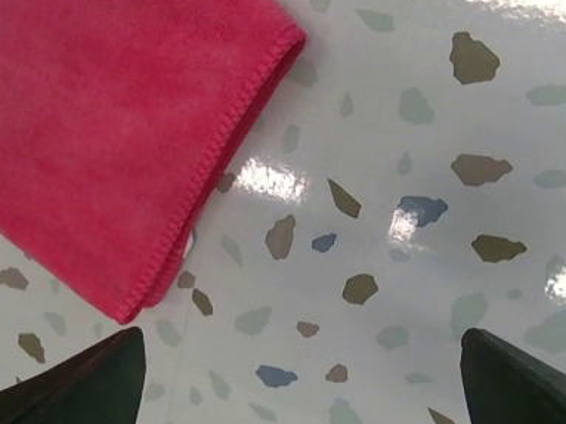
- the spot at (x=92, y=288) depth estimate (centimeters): 26.0
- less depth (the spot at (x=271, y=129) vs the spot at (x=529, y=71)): spot at (x=529, y=71)
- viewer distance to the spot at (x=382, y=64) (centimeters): 21.8
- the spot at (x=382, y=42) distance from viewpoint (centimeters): 21.7
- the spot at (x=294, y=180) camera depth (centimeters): 24.0
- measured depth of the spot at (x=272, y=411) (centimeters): 26.8
